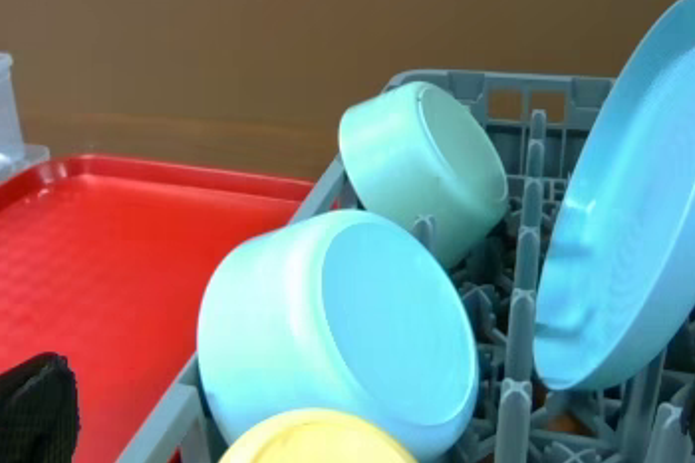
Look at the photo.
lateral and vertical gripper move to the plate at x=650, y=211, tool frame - right: 134 mm, then down: 91 mm
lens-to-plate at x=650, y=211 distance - 324 mm
